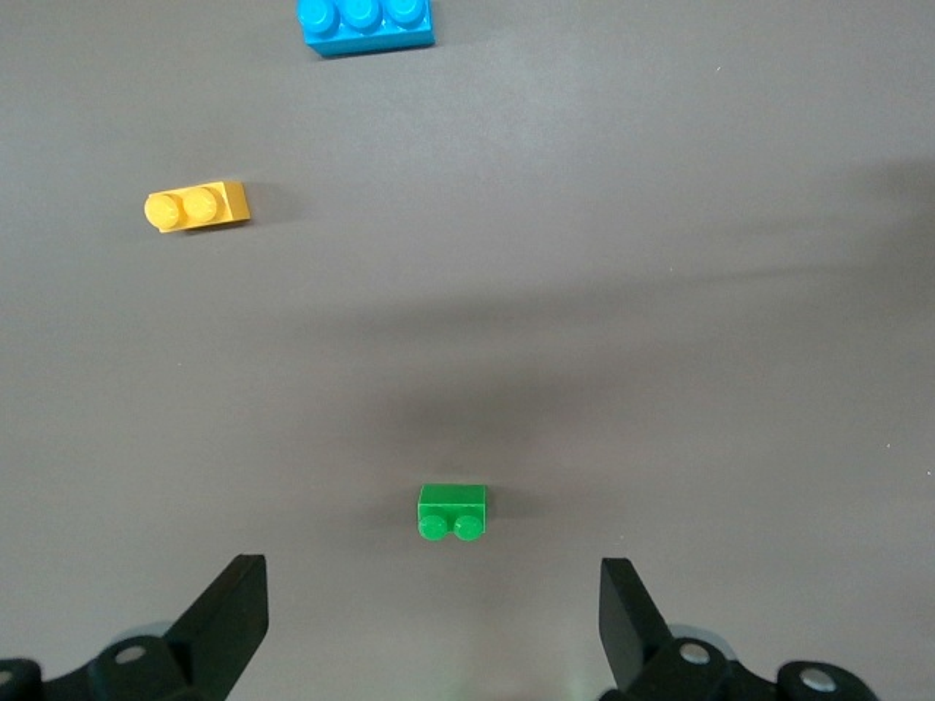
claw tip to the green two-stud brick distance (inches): 14.2
